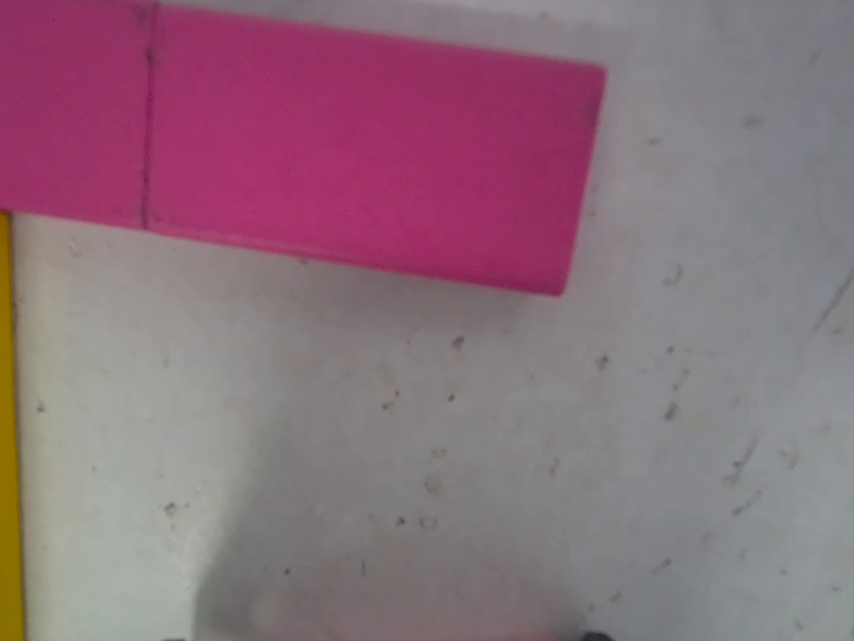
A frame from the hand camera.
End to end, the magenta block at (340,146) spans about 6.1 cm.
